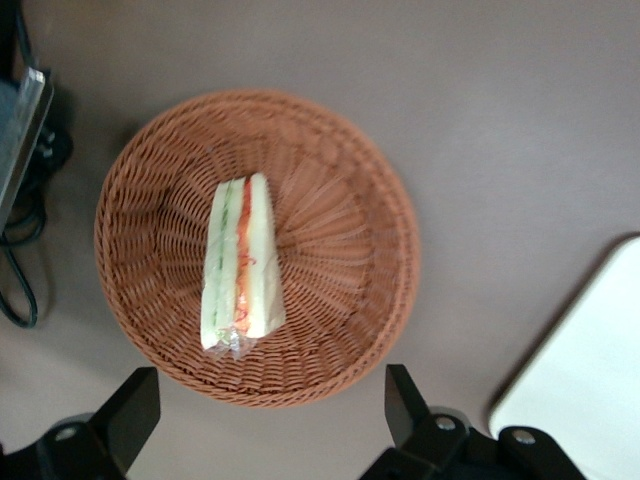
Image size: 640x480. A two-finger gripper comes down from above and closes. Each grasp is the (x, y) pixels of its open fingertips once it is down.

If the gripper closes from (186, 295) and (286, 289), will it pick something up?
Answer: Yes

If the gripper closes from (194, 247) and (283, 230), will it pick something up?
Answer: Yes

